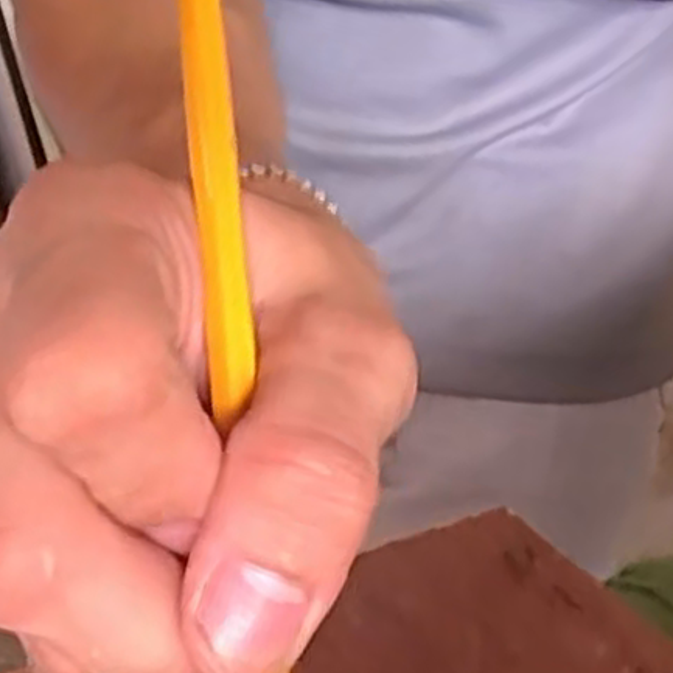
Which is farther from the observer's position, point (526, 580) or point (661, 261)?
point (661, 261)

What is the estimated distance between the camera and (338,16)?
406mm

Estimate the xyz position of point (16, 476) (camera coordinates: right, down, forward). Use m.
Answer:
(-0.041, 0.018, 0.141)

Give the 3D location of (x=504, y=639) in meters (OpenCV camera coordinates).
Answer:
(0.029, 0.051, 0.188)

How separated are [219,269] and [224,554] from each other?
0.042m

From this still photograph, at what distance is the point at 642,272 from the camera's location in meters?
0.429

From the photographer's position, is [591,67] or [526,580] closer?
[526,580]

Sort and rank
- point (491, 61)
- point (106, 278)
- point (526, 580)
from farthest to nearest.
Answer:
point (491, 61)
point (526, 580)
point (106, 278)

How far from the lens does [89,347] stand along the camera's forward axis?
0.124m

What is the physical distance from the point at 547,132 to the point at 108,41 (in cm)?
18.7

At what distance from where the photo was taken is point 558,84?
1.363 feet

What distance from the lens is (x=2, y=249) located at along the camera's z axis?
15.7 centimetres

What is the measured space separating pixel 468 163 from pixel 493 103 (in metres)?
0.025

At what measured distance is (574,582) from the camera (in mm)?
199

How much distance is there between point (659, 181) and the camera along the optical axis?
0.430 m

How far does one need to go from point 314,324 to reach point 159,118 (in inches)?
4.62

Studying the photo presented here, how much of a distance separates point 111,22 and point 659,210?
0.231 meters

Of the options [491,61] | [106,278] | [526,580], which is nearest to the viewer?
[106,278]

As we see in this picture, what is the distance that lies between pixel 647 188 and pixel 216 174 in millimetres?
301

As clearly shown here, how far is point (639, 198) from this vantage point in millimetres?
428

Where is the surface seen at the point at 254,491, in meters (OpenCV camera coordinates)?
(-0.010, 0.019, 0.140)

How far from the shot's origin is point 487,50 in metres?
0.404
